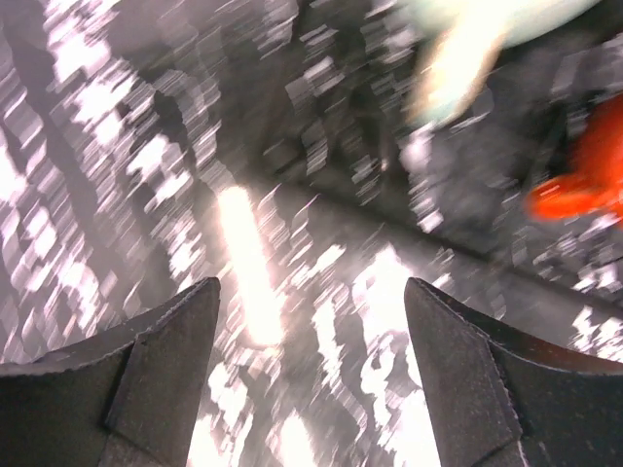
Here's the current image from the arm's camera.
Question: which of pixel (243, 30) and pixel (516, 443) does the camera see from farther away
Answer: Pixel (243, 30)

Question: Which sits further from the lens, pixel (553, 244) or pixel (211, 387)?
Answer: Pixel (211, 387)

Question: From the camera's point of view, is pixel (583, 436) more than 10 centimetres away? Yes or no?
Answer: No

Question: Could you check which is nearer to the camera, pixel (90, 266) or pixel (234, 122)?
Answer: Pixel (234, 122)

